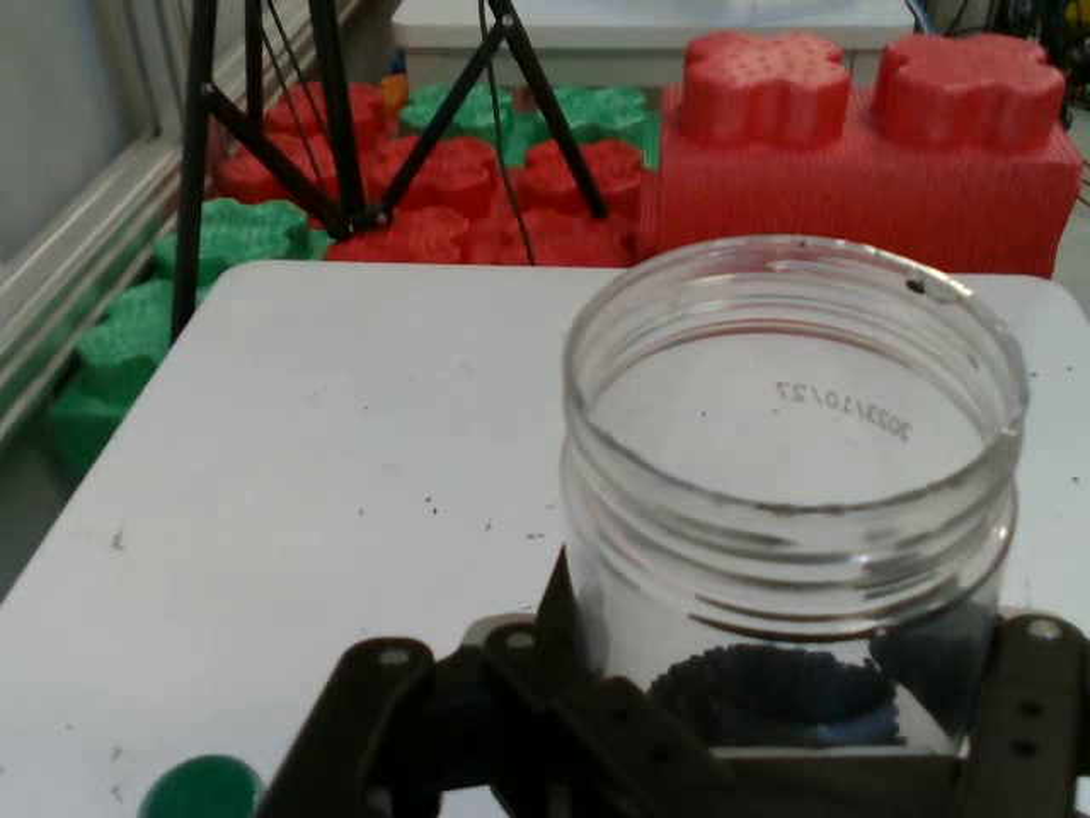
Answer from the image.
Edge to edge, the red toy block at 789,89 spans 118 millimeters.
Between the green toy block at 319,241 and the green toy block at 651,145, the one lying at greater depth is the green toy block at 651,145.
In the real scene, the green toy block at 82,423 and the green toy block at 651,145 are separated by 638 millimeters, point to point.
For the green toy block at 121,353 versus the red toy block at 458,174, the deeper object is the red toy block.
